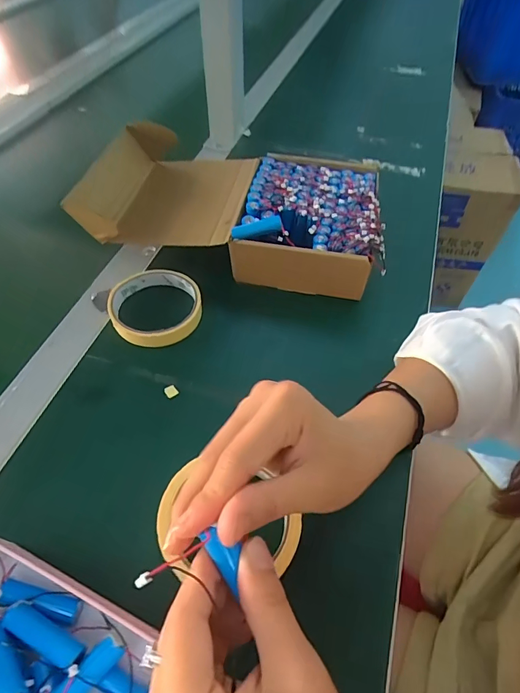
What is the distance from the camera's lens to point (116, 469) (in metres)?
0.317

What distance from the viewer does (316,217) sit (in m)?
0.391

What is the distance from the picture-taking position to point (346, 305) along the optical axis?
1.345 ft

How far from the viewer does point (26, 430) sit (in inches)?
12.39

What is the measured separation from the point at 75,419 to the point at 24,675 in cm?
16.0

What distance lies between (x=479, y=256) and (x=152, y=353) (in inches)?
46.57

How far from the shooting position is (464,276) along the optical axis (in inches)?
51.34

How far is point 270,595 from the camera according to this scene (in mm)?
164

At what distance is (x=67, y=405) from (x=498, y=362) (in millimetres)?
341

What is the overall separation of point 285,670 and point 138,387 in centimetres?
24.2

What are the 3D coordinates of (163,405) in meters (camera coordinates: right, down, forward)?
(-0.081, 0.050, 0.335)

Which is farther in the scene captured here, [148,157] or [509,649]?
[148,157]

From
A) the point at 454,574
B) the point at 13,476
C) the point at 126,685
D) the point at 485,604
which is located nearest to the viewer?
the point at 126,685

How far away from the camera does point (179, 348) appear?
36.7 centimetres

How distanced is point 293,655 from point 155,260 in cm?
34.0

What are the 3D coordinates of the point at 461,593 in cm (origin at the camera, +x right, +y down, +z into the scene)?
(19.6, 24.0, 38.7)

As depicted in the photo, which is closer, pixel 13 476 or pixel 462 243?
pixel 13 476

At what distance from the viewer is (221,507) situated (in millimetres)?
172

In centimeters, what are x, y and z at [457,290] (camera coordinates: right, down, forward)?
(68.1, -19.1, 137.3)

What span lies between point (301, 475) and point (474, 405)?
18.6cm

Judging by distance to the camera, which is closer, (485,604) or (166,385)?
(166,385)

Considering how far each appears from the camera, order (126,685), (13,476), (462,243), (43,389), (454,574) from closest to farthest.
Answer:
(126,685)
(13,476)
(43,389)
(454,574)
(462,243)

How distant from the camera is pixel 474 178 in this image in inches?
44.23
